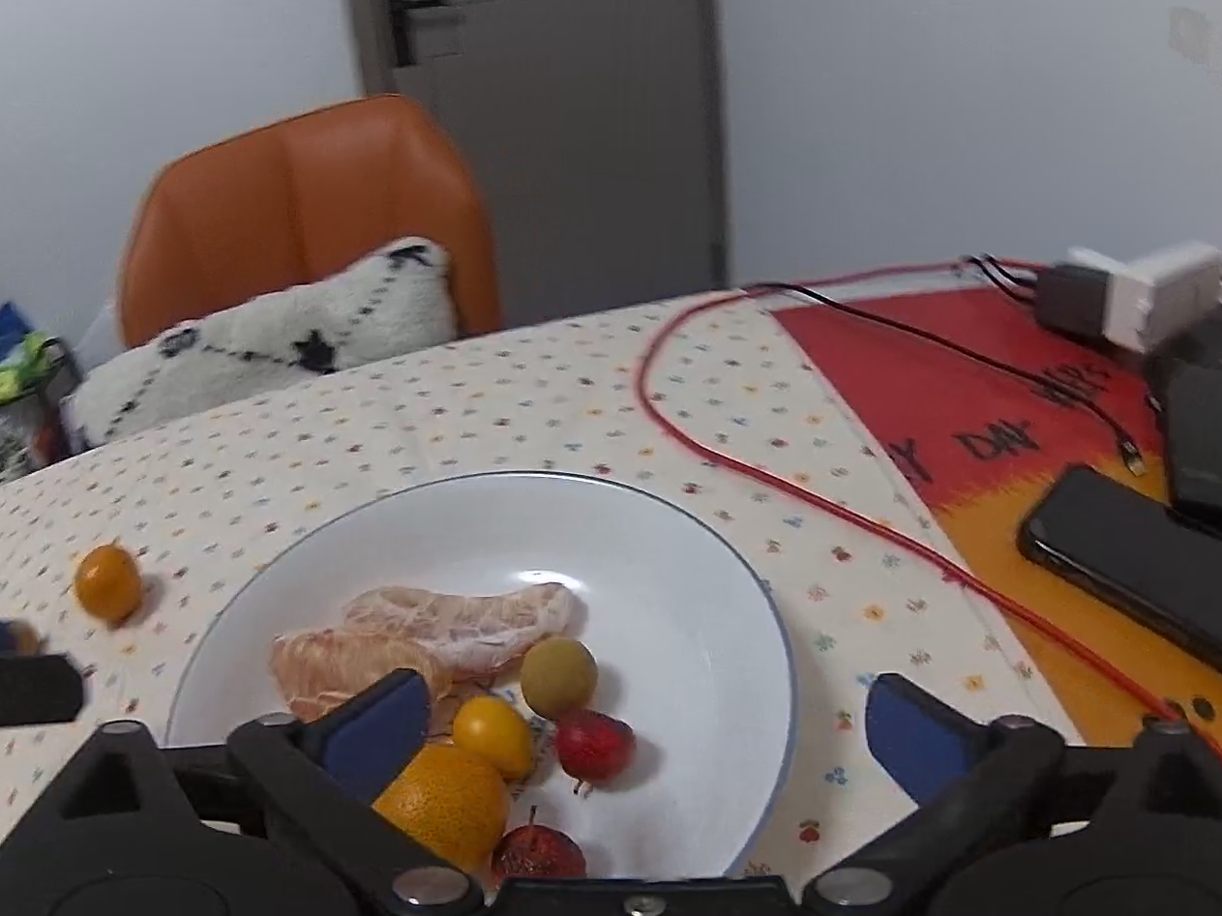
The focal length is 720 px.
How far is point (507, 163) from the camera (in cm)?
165.1
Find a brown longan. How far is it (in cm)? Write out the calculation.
Pixel: (560, 677)
Edges: (522, 694), (593, 659)
Size in the image = sqrt((593 - 522)^2 + (694 - 659)^2) = 79 px
Physical size ≈ 2.6 cm
Depth = focal length * physical size / size in the image = 720 * 2.6 / 79 = 23.7 cm
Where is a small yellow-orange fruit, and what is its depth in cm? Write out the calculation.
Pixel: (493, 735)
Edges: (459, 708), (534, 760)
Size in the image = sqrt((534 - 459)^2 + (760 - 708)^2) = 91 px
Physical size ≈ 2.8 cm
Depth = focal length * physical size / size in the image = 720 * 2.8 / 91 = 22.2 cm
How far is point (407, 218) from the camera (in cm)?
79.3
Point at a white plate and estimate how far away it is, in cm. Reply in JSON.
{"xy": [701, 603], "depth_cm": 24.6}
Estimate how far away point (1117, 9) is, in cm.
50.8
